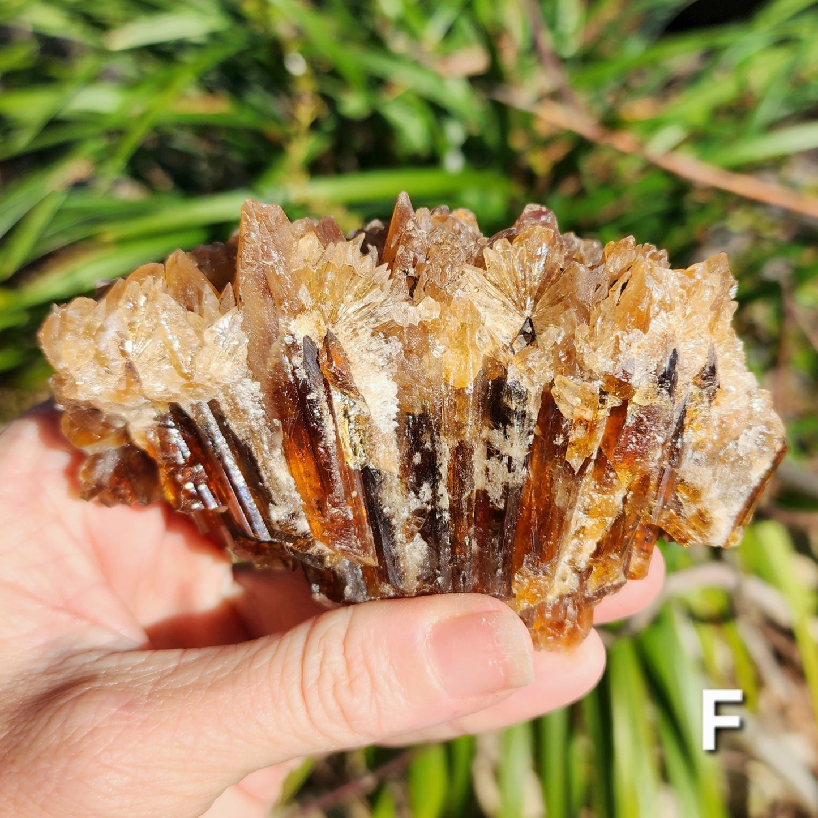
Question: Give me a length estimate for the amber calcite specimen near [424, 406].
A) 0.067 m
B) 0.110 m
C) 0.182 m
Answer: B

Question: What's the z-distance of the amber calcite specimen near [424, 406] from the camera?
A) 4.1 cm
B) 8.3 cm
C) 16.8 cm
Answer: C

